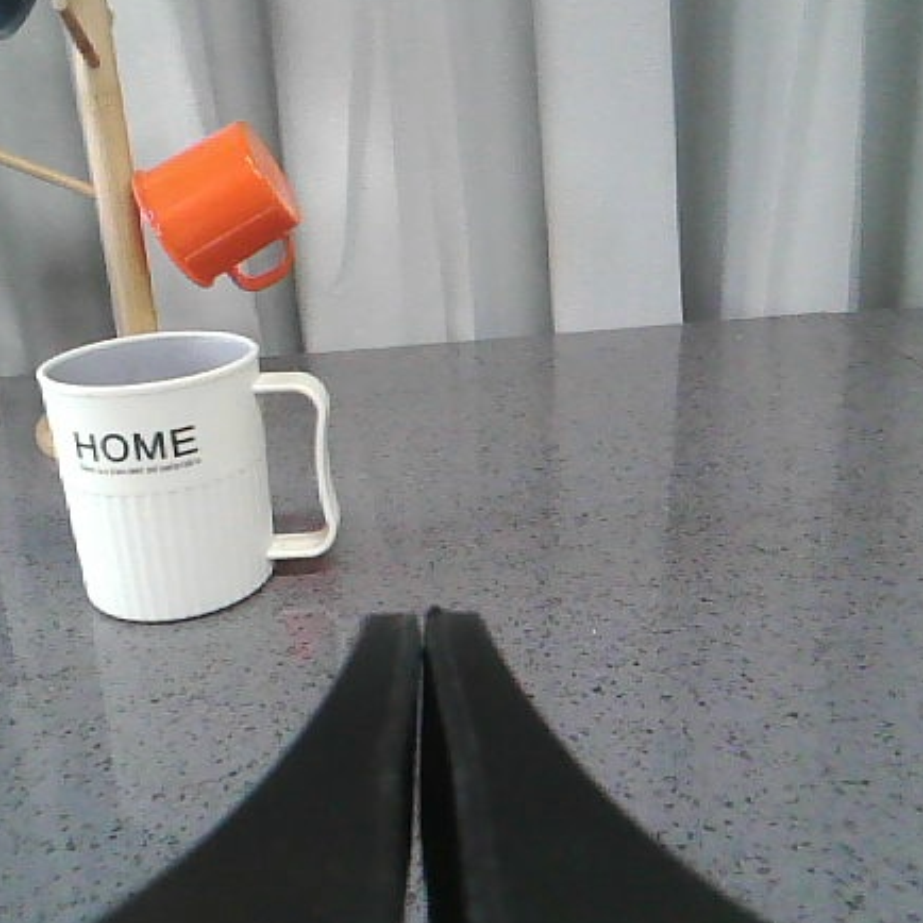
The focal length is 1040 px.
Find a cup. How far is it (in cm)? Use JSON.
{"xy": [156, 420], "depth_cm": 37.3}
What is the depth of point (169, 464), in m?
0.380
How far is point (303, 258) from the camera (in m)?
0.742
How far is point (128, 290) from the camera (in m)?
0.600
